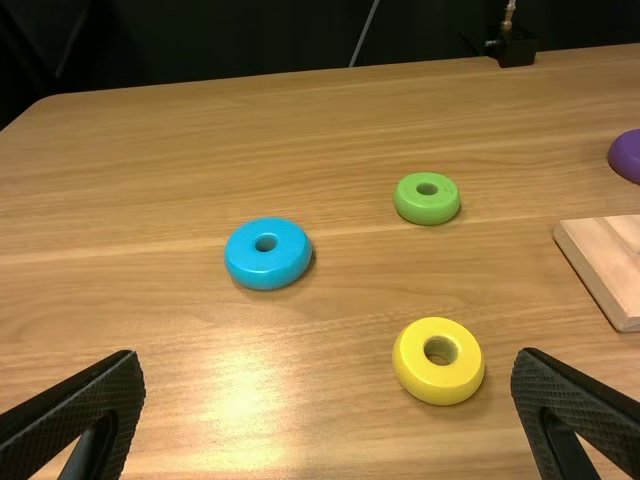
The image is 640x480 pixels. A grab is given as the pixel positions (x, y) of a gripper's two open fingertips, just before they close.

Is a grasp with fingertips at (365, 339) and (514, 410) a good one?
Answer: Yes

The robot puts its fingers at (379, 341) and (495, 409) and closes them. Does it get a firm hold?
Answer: Yes

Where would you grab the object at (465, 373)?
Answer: [[376, 349], [500, 390]]

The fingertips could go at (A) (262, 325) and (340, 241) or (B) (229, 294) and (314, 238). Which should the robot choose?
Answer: B

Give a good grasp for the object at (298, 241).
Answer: [[213, 273], [323, 246]]

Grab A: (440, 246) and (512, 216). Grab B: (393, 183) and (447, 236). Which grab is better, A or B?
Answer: B

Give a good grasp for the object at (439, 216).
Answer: [[380, 200], [472, 209]]

